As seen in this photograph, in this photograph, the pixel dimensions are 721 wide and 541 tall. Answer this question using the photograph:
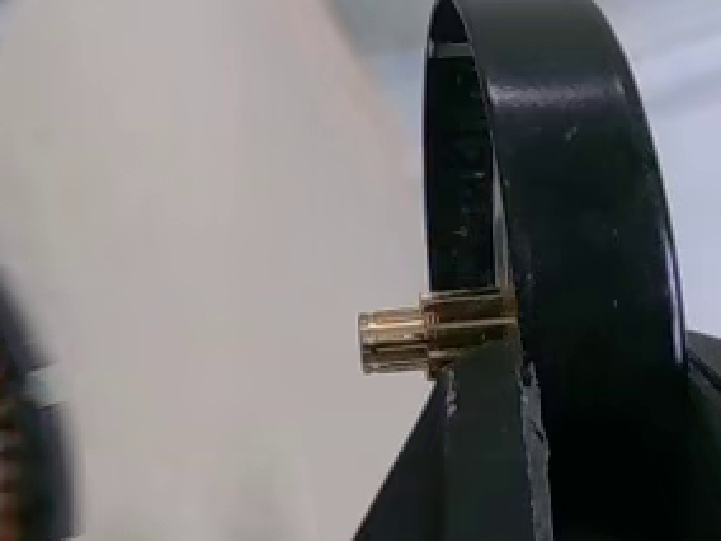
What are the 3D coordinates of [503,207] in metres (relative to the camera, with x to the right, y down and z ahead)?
(0.014, -0.006, 0.093)

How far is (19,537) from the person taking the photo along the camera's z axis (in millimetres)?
187

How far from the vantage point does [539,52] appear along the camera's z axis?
0.337ft

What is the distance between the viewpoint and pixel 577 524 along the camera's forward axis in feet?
0.29

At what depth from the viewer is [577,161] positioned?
0.310ft

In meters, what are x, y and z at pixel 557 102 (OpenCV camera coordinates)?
(0.020, -0.017, 0.098)

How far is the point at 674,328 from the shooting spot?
8.8 centimetres

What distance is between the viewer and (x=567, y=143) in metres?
0.10

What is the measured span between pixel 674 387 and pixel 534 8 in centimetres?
4.6

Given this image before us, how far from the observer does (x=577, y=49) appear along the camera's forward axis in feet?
0.34

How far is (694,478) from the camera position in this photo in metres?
0.08

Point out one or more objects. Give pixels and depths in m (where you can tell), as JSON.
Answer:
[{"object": "black spoked rotor ring", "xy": [559, 224]}, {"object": "small brass pin", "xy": [437, 331], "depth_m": 0.115}]
